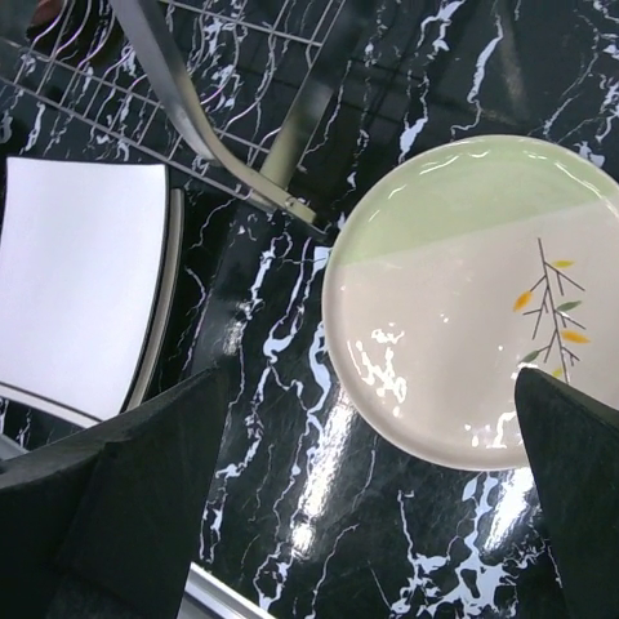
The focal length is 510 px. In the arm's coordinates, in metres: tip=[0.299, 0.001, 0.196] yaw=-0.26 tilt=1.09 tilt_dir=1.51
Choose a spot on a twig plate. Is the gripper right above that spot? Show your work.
Twig plate: at (493, 295)
Spot straight below the gripper: (477, 394)
Offset right in the image ≈ 0.013 m
Offset up in the image ≈ 0.061 m
Image right, in the arm's axes = (cos(yaw), sin(yaw)) = (cos(-0.26), sin(-0.26)) = (0.966, -0.257)
Image up, in the arm's axes = (-sin(yaw), cos(yaw)) = (0.257, 0.966)
Move = offset right · image right + offset up · image up = 0.013 · (0.966, -0.257) + 0.061 · (0.257, 0.966) = (0.028, 0.056) m
New position = tip + move = (0.299, 0.001) + (0.028, 0.056) = (0.327, 0.057) m
Length of the move = √(0.028² + 0.056²) = 0.063 m
Lined up (within 0.02 m)? 0.063 ≥ 0.02, so no
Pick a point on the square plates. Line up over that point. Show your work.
Square plates: at (68, 284)
Spot straight below the gripper: (477, 394)
Offset right in the image ≈ -0.347 m
Offset up in the image ≈ 0.099 m
Image right, in the arm's axes = (cos(yaw), sin(yaw)) = (cos(-0.26), sin(-0.26)) = (0.966, -0.257)
Image up, in the arm's axes = (-sin(yaw), cos(yaw)) = (0.257, 0.966)
Move = offset right · image right + offset up · image up = -0.347 · (0.966, -0.257) + 0.099 · (0.257, 0.966) = (-0.310, 0.185) m
New position = tip + move = (0.299, 0.001) + (-0.310, 0.185) = (-0.011, 0.186) m
Length of the move = √((-0.310)² + 0.185²) = 0.361 m
Lined up to begin with (within 0.02 m)? 0.361 ≥ 0.02, so no
